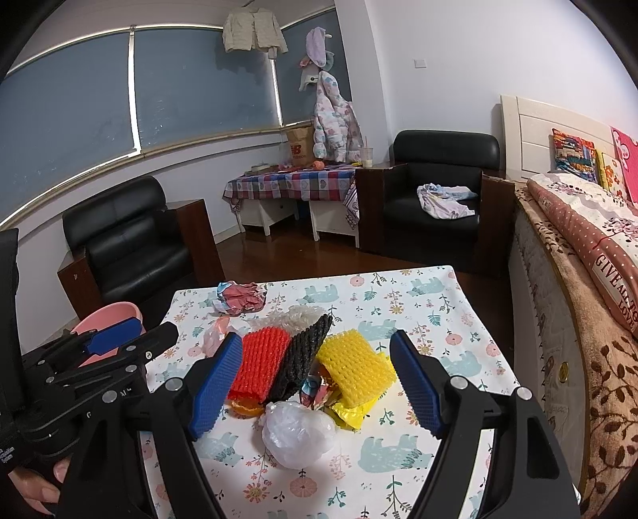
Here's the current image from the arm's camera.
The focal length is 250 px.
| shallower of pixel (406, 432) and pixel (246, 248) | pixel (406, 432) |
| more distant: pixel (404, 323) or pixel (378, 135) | pixel (378, 135) |
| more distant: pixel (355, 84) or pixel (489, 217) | pixel (355, 84) |
